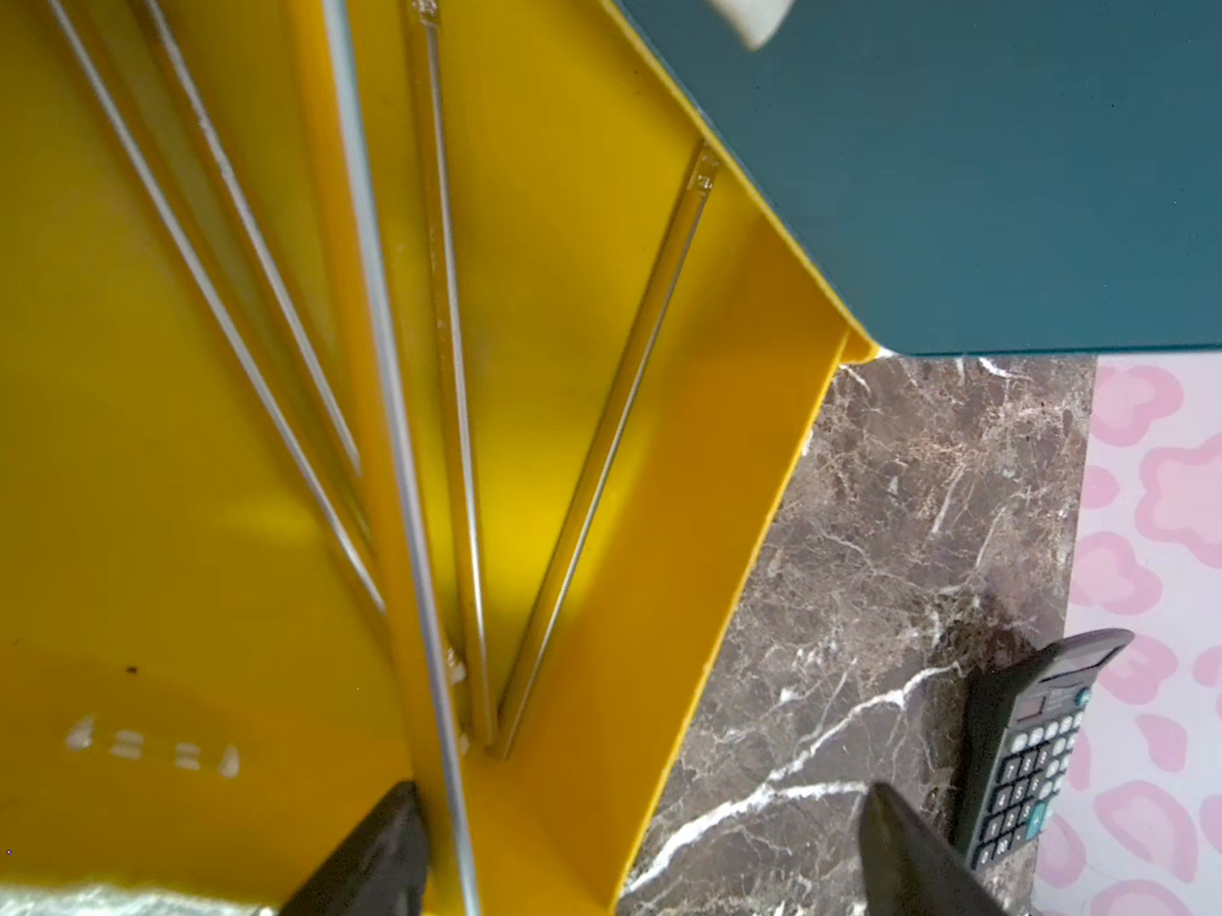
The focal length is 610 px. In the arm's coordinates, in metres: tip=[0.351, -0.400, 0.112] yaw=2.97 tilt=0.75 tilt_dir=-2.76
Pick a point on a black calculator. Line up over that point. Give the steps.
Black calculator: at (1029, 703)
Going straight down, the gripper lands at: (433, 642)
Gap right in the image ≈ 0.316 m
Gap up in the image ≈ -0.096 m
Image right, in the arm's axes = (cos(yaw), sin(yaw)) = (cos(2.97), sin(2.97)) = (-0.985, 0.171)
Image up, in the arm's axes = (-sin(yaw), cos(yaw)) = (-0.171, -0.985)
Move = gap right × image right + gap up × image up = 0.316 × (-0.985, 0.171) + (-0.096) × (-0.171, -0.985) = (-0.295, 0.149) m
Target = tip + move = (0.351, -0.400) + (-0.295, 0.149) = (0.056, -0.251) m
Distance to move = √((-0.295)² + 0.149²) = 0.330 m
Lined up before moving (within 0.02 m)? 0.330 ≥ 0.02, so no
